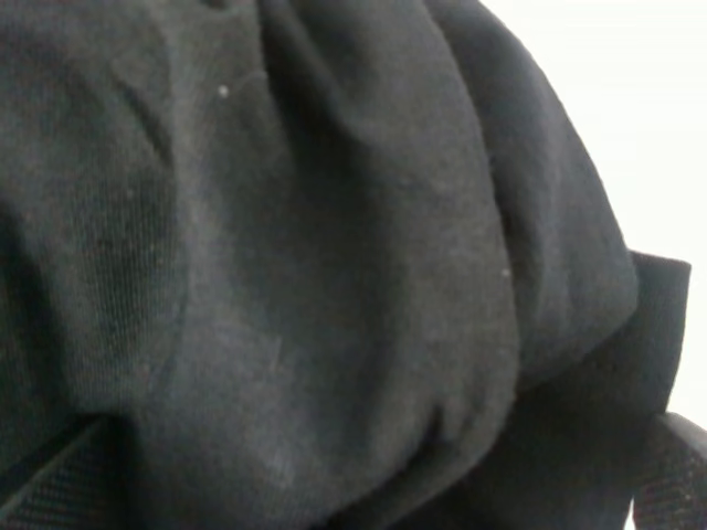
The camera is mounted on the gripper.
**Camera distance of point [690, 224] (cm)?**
Roughly 14.4 cm

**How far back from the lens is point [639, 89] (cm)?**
Roughly 13.2 cm

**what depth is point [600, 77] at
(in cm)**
Roughly 13.1 cm

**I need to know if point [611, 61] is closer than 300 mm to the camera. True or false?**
True

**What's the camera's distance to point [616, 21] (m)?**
Roughly 0.128 m

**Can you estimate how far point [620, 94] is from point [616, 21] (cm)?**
Roughly 1.4 cm

